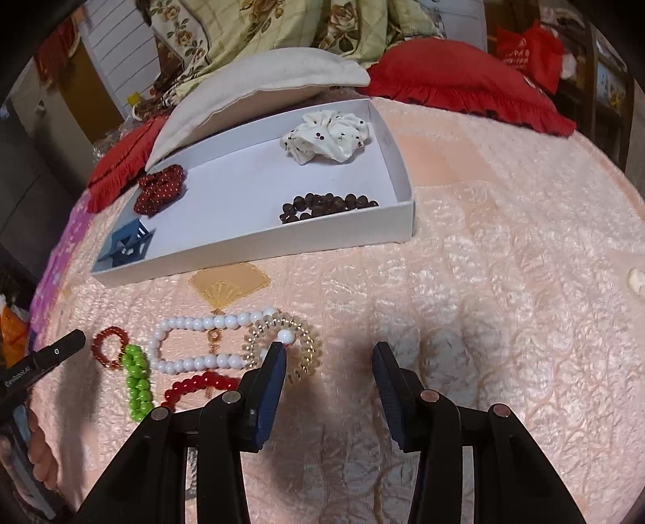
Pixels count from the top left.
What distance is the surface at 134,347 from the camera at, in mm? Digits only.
154
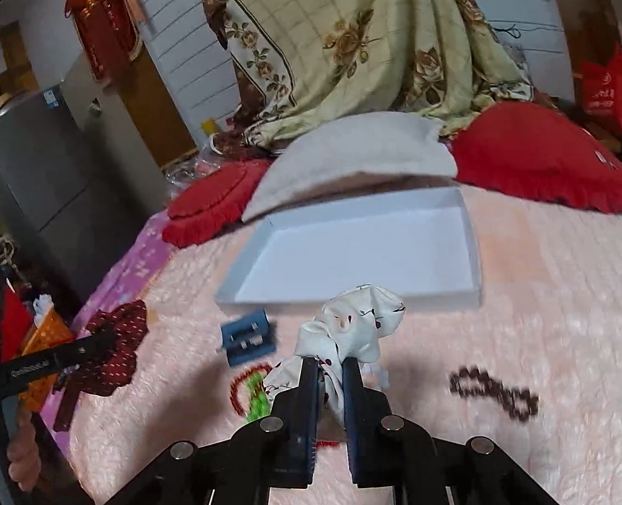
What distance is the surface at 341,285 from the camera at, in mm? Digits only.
357
